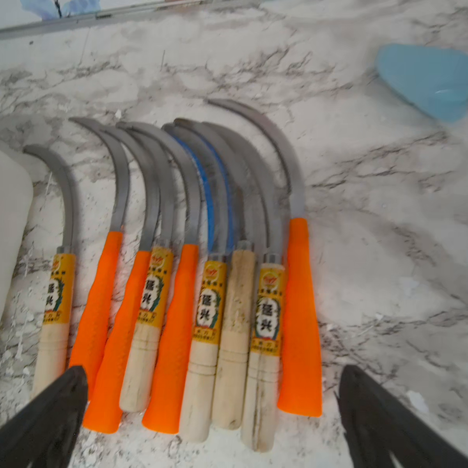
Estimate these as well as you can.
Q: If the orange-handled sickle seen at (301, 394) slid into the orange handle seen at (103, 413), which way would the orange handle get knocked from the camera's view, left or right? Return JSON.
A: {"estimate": "left"}
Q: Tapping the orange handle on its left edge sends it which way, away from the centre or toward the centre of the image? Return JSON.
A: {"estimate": "toward the centre"}
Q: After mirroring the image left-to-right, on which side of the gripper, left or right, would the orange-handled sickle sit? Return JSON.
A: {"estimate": "left"}
